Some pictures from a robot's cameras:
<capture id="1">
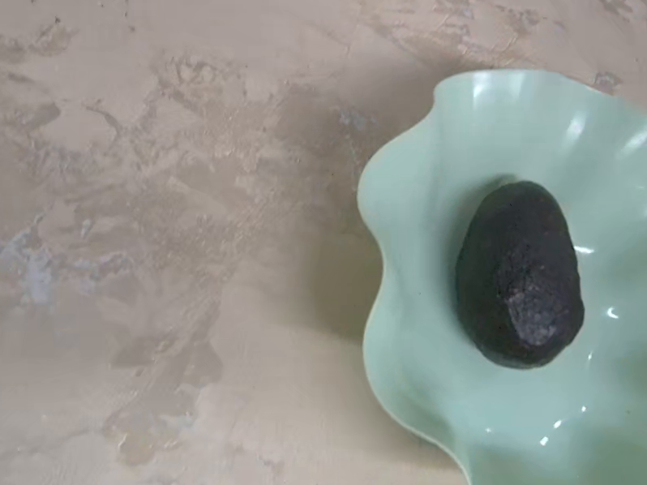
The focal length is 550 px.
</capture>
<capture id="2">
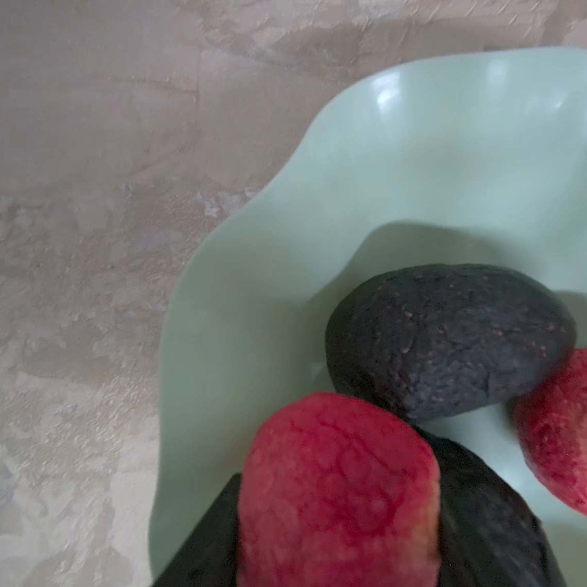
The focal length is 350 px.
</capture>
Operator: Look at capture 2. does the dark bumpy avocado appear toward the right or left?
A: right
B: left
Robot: A
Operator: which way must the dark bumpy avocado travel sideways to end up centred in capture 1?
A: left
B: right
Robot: A
